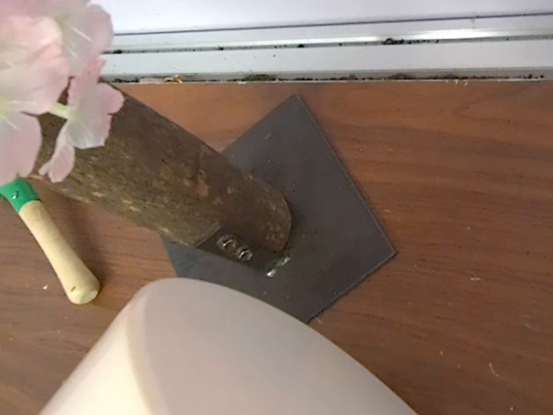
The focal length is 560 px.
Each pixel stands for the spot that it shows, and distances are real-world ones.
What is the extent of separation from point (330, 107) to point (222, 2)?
0.104 metres

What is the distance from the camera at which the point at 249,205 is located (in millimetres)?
336

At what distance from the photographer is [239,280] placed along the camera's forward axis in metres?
0.398

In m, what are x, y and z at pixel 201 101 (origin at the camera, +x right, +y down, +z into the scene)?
(-0.056, -0.082, 0.472)

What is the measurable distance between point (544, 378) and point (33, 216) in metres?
0.385

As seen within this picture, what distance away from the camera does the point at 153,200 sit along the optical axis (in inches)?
10.89

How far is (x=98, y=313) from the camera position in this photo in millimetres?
452

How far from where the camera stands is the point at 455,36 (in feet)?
1.221

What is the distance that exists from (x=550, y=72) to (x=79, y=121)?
29.0cm

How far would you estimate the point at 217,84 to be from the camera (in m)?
0.469

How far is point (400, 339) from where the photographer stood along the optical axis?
13.23 inches

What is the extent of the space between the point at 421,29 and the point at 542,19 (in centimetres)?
8.0

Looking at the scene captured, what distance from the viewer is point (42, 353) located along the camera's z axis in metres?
0.466

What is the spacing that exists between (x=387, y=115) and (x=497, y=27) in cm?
9.1

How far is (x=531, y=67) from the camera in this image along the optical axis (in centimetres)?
34.8

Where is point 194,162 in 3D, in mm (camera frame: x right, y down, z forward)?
(-38, -21, 288)

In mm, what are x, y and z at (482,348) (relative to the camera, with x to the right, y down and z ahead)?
(121, 76, 311)
